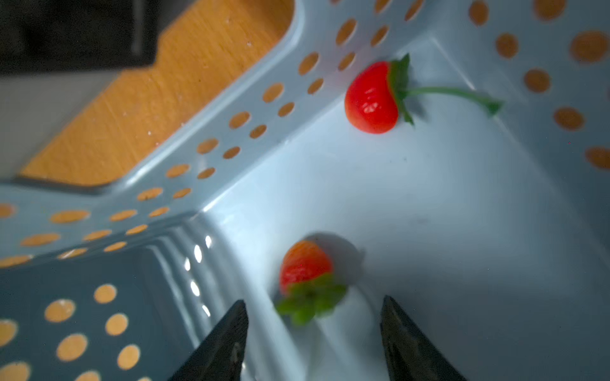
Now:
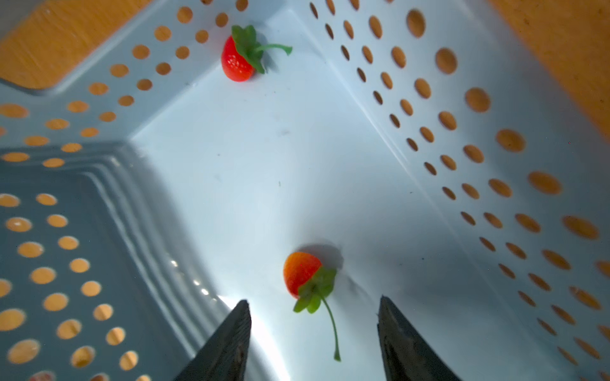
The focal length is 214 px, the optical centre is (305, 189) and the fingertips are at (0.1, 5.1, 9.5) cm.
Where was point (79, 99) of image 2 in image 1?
[152, 186]
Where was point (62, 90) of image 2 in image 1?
[133, 182]
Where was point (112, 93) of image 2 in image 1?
[192, 170]
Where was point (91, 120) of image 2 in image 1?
[162, 201]
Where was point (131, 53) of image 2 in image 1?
[226, 124]
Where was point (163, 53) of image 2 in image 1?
[264, 115]
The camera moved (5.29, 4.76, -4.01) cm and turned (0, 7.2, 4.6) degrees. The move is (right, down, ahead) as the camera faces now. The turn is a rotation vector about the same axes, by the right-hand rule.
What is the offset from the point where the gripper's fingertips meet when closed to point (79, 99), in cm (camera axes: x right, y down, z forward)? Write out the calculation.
In image 1: (152, 186)
Lens distortion: small
With the camera's turn undone = (152, 186) rotated by (0, -7.2, -4.6) degrees = (107, 200)
Shift in y = 200 - 99 = 101 px
Pixels from centre = 200 - 189 = 11 px
Depth = (focal length * move down - pixels from centre * move ahead) / shift = (214 * 4.76 - 11 * (-4.01)) / 101 = (1018.64 - (-44.11)) / 101 = 1062.75 / 101 = 10.5 cm
Right of the camera ~ -11.2 cm
Down from the camera ~ -4.1 cm
Offset = (right, down, depth) - fingertips = (-11.2, -4.1, 10.5) - (0.1, 5.1, 9.5) = (-11.3, -9.2, 1.0) cm
Would the fingertips close on that exact spot? no
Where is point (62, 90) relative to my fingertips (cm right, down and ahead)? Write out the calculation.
In image 1: (133, 182)
Lens distortion: small
With the camera's turn undone = (133, 182) rotated by (0, -7.2, -4.6) degrees = (83, 198)
Shift in y = 198 - 90 = 108 px
Pixels from centre = 198 - 189 = 9 px
Depth = (focal length * move down - pixels from centre * move ahead) / shift = (214 * 4.76 - 9 * (-4.01)) / 108 = (1018.64 - (-36.09)) / 108 = 1054.73 / 108 = 9.8 cm
Right of the camera ~ -11.2 cm
Down from the camera ~ -4.3 cm
Offset = (right, down, depth) - fingertips = (-11.2, -4.3, 9.8) - (0.1, 5.1, 9.5) = (-11.3, -9.4, 0.3) cm
Would the fingertips close on that exact spot? no
